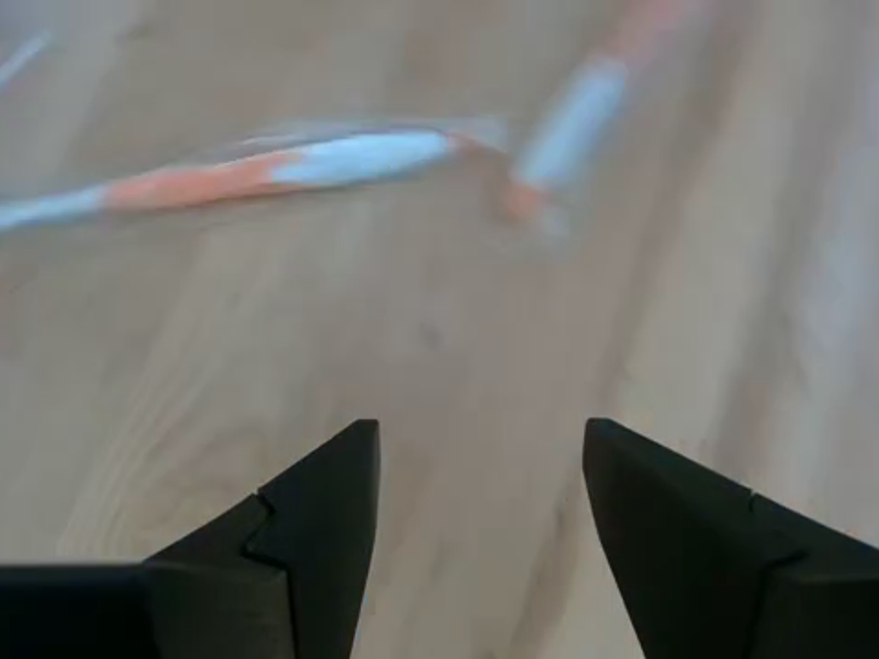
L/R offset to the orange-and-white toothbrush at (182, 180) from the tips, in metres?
0.083 metres to the left
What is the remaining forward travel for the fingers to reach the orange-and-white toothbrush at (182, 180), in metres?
0.087 metres
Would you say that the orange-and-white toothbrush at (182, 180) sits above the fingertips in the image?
yes
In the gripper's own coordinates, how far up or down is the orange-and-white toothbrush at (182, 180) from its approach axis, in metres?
0.038 metres up
